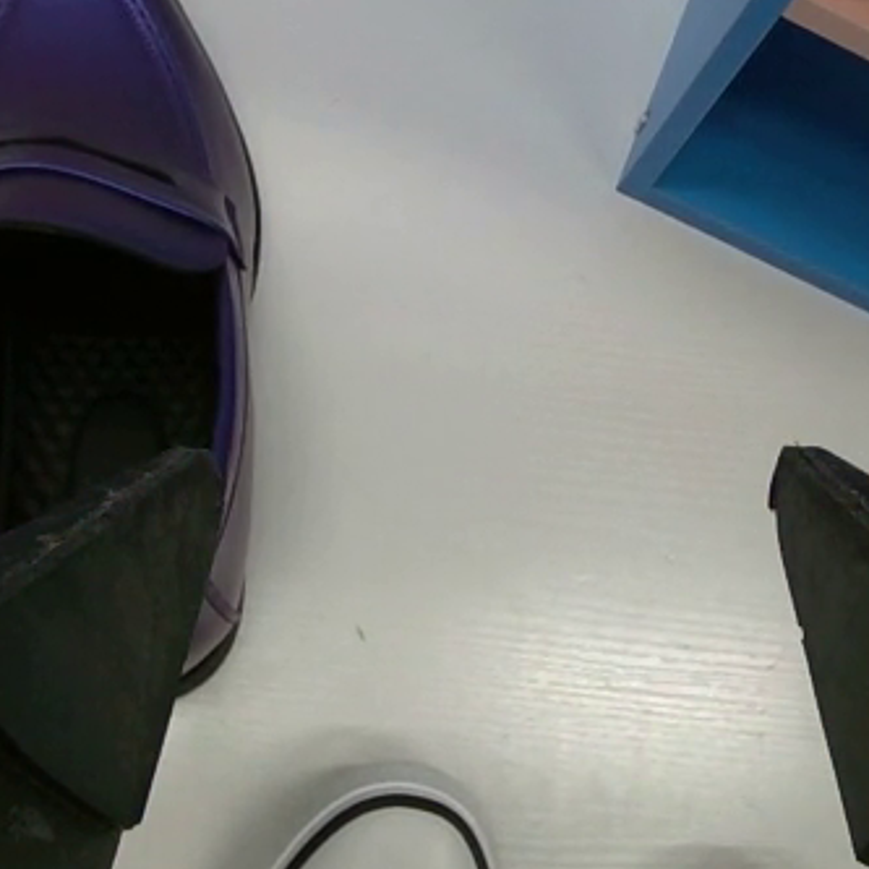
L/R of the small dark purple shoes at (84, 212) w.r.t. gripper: left
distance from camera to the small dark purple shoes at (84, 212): 11.4 inches
